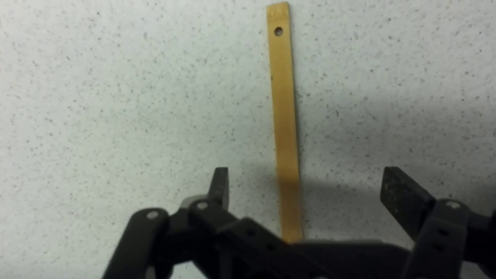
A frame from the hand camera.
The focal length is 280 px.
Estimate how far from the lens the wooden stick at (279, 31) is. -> That's 0.165 metres.
